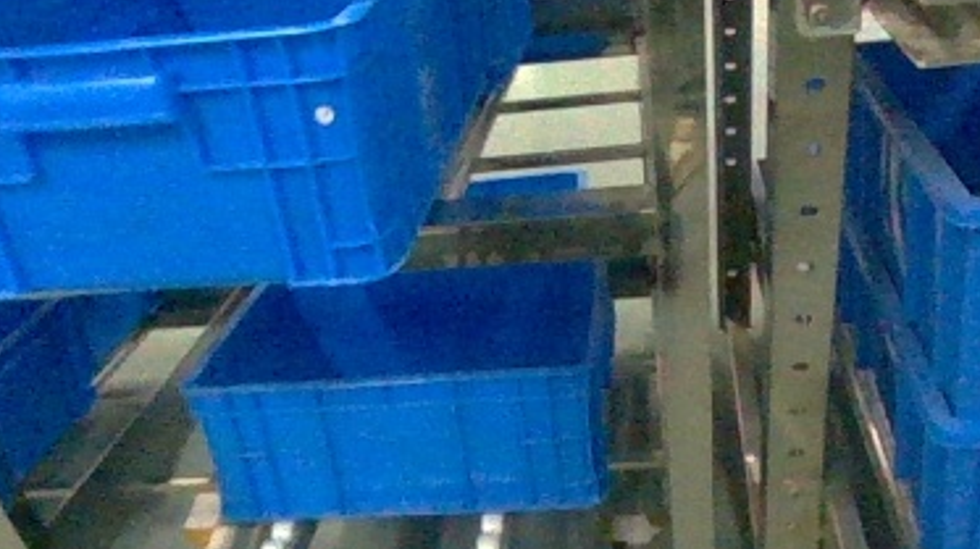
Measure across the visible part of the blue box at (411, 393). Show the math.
Physical size ≈ 41.6 cm
Opposite edges: (190, 405), (605, 383)
Size in the image = √((605 − 190)² + (405 − 383)²) = 416 px
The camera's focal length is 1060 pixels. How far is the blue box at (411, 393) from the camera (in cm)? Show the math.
Distance from the camera = focal length × physical size ÷ size in the image = 1060 × 41.6 ÷ 416 = 106.0 cm
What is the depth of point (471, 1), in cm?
92.8
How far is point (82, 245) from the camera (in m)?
0.67
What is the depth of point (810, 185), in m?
0.75
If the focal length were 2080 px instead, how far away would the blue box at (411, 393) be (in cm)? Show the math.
Distance from the camera = focal length × physical size ÷ size in the image = 2080 × 41.6 ÷ 416 = 208.0 cm
